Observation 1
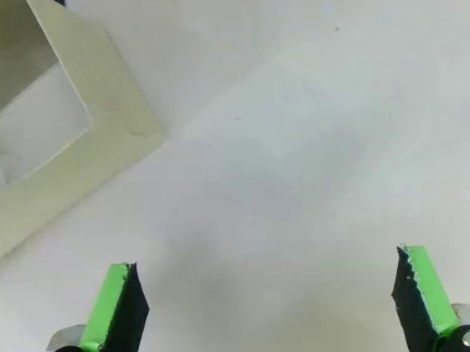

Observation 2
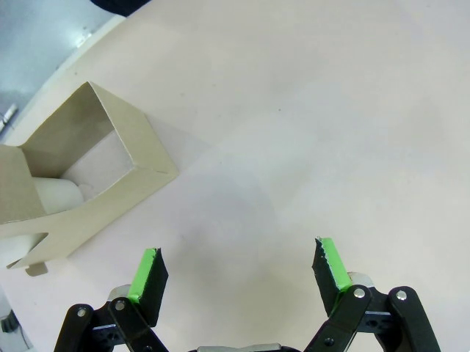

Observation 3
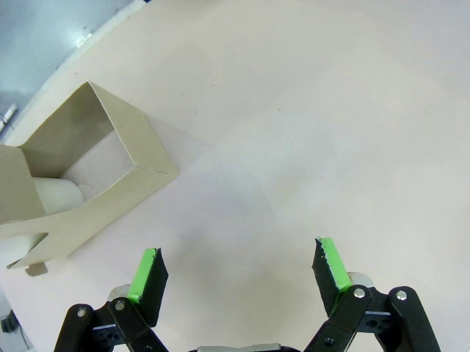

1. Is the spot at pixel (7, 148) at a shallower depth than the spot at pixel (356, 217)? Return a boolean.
True
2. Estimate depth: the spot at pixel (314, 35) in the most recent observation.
The spot at pixel (314, 35) in the most recent observation is at a depth of 9.6 inches.
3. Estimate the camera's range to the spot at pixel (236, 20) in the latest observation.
The range from the camera to the spot at pixel (236, 20) in the latest observation is 10.1 inches.
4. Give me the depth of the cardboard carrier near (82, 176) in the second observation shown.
Measured from the camera, the cardboard carrier near (82, 176) in the second observation shown is 10.4 inches away.
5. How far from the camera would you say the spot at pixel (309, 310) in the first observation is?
The estimated depth of the spot at pixel (309, 310) in the first observation from the camera is 9.3 inches.
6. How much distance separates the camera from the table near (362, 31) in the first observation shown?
In camera coordinates, the table near (362, 31) in the first observation shown has a depth of 9.2 inches.
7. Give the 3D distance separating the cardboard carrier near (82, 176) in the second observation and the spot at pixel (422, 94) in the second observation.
The segment joining the cardboard carrier near (82, 176) in the second observation and the spot at pixel (422, 94) in the second observation has a length of 15.1 inches.
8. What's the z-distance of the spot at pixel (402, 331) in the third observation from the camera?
The scene depth at the spot at pixel (402, 331) in the third observation is 2.7 inches.
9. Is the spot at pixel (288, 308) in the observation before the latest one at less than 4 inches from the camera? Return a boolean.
False
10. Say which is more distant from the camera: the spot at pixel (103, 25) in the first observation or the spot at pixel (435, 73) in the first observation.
For the spot at pixel (103, 25) in the first observation versus the spot at pixel (435, 73) in the first observation, the deeper object is the spot at pixel (103, 25) in the first observation.
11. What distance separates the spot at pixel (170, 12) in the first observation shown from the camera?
Seen from the camera, the spot at pixel (170, 12) in the first observation shown lies at a depth of 10.0 inches.
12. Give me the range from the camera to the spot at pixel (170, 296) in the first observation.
The picture puts the spot at pixel (170, 296) in the first observation at a depth of 9.9 inches.
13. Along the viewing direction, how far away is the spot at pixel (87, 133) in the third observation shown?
The estimated depth of the spot at pixel (87, 133) in the third observation shown from the camera is 9.2 inches.
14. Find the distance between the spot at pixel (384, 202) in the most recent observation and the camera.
By my estimate, the spot at pixel (384, 202) in the most recent observation is 8.8 inches from the camera.
